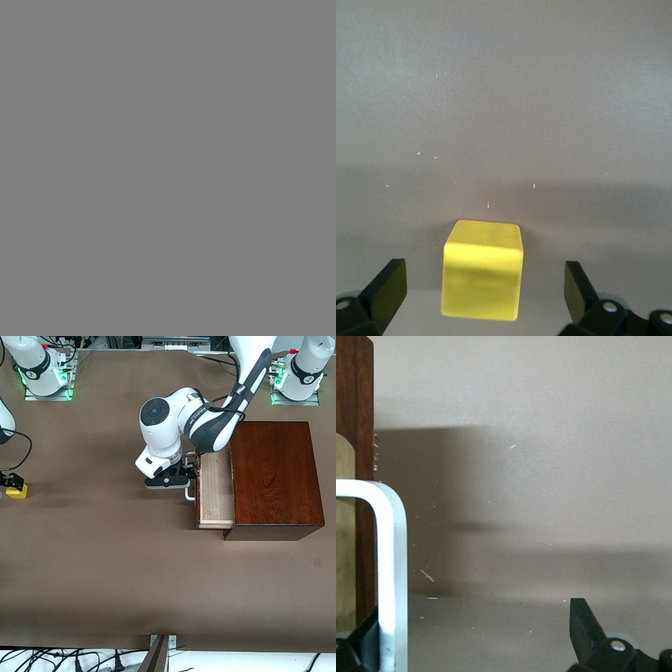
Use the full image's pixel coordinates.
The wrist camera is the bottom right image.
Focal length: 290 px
how do i move the hand so it points straight at the white handle @ <390, 569>, left/right and up/down
Options: 3.7 cm to the left and 3.7 cm down | 3.7 cm to the right and 3.7 cm up | 3.7 cm to the right and 3.7 cm down | 3.7 cm to the left and 3.7 cm up
3.7 cm to the left and 3.7 cm up
what depth is the white handle @ <390, 569> at
Options: 37.7 cm | 17.4 cm | 11.8 cm | 25.6 cm
11.8 cm
